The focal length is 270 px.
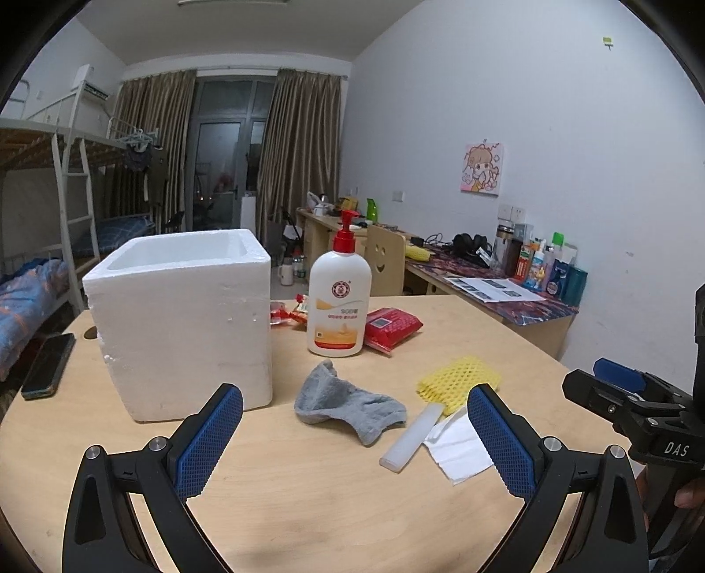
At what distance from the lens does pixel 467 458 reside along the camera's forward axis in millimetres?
222

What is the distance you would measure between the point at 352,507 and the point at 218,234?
1.121 feet

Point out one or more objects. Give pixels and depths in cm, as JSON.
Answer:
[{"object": "grey sock", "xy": [348, 403], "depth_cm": 27.5}, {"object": "folded white tissue", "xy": [461, 445], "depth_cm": 23.6}, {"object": "white pump bottle", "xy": [339, 300], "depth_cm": 34.0}, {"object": "white foam box", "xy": [185, 318], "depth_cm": 19.1}, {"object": "white foam strip", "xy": [410, 437], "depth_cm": 24.2}, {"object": "red wipes pack", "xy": [390, 326], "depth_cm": 40.6}]

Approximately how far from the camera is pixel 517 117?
0.928 meters

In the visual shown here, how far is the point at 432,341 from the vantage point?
0.453 m

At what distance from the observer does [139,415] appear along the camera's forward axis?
196 mm

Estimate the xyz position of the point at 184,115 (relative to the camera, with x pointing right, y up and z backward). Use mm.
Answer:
(-2171, 2435, -2292)

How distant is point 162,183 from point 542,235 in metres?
3.712

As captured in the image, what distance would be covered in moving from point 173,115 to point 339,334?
383.2cm

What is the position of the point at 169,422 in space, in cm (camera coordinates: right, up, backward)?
(-19.2, -11.9, -21.5)

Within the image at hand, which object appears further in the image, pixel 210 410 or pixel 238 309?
pixel 238 309

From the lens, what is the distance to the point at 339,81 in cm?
281.8

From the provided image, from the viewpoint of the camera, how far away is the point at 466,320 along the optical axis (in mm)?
554

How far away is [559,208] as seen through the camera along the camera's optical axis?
856 mm

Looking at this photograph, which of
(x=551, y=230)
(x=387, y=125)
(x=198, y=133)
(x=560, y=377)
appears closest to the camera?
(x=560, y=377)

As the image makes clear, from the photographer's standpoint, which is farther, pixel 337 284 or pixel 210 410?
pixel 337 284

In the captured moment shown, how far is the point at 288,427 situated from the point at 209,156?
150.75 inches

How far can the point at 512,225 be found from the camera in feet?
3.330
